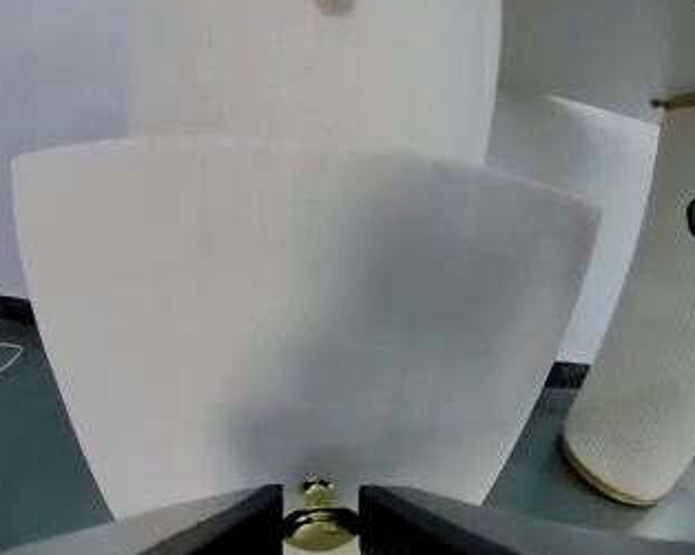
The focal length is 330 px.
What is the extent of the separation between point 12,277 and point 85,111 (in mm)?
583

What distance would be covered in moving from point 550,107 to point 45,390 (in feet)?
4.416

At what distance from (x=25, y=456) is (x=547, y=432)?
1.131 meters

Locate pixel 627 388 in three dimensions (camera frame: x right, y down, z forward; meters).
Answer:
(0.526, 0.185, 0.505)

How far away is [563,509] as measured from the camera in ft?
1.583

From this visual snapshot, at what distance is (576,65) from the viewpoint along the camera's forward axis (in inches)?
20.37

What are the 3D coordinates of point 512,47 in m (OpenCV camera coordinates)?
(0.285, -0.404, 0.510)

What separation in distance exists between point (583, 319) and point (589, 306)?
42 millimetres

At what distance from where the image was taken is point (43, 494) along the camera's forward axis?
35.9 cm

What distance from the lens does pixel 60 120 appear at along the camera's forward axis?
676mm

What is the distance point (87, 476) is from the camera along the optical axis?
16.41 inches

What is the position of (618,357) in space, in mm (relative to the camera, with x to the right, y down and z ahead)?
(521, 134, 536)

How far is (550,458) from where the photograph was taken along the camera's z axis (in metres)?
0.605

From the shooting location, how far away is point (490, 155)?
0.732 m

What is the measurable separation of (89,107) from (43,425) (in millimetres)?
761

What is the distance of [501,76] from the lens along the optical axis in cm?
63.6

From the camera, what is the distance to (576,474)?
0.562 metres
